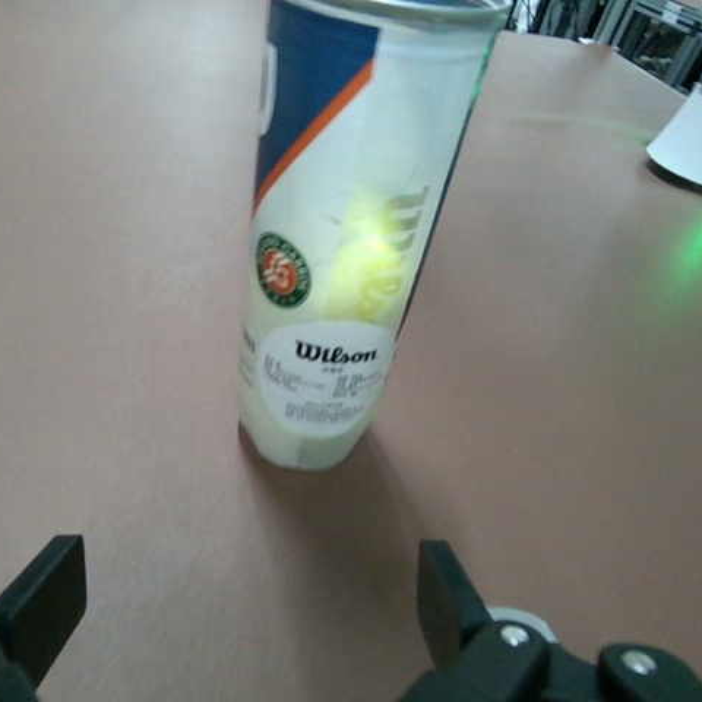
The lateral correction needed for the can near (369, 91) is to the right.
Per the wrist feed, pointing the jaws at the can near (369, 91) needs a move up.
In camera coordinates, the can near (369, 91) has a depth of 162 mm.
